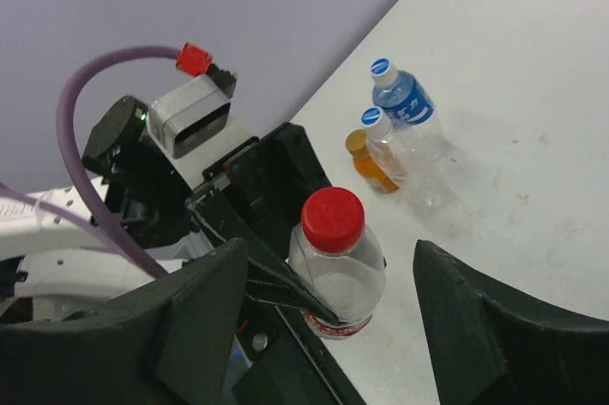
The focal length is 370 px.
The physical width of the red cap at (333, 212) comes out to 0.031 metres.
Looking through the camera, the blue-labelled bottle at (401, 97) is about 0.483 metres away.
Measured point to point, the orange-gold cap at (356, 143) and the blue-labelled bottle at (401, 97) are 0.102 metres apart.
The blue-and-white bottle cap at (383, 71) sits 0.457 metres from the camera.
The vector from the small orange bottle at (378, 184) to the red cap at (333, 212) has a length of 0.427 metres.
